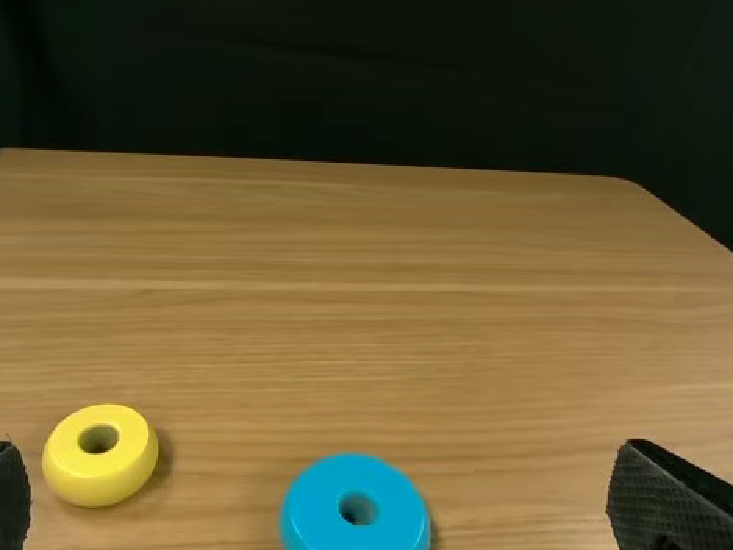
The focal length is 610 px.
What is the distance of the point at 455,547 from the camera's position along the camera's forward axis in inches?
10.66

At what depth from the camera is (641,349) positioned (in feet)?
1.39

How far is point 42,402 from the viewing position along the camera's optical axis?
0.983ft

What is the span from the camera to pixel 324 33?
635 millimetres

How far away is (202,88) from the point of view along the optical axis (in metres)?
0.64

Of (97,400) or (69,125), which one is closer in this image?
(97,400)

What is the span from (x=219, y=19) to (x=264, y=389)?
1.443 ft

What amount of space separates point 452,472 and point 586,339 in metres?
0.17

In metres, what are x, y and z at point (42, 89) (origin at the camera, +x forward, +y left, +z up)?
(0.610, 0.344, 0.198)

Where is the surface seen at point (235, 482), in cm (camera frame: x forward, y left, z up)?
(28.0, 6.1, -9.6)

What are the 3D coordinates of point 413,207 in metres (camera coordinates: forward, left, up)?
(0.562, -0.042, 0.063)

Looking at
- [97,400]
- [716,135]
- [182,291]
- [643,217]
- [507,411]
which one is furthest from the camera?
[716,135]

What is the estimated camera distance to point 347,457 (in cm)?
27.7

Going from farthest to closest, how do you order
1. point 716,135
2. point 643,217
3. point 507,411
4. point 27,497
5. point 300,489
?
1. point 716,135
2. point 643,217
3. point 507,411
4. point 300,489
5. point 27,497

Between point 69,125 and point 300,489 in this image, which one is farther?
point 69,125

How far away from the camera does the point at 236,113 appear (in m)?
0.66

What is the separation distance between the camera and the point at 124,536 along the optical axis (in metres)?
0.25

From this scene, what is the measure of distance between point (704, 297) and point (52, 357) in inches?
18.57

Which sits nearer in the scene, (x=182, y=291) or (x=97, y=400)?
(x=97, y=400)

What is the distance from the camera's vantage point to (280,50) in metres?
0.64

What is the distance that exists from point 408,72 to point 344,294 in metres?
0.35

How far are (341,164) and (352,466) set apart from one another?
16.01 inches
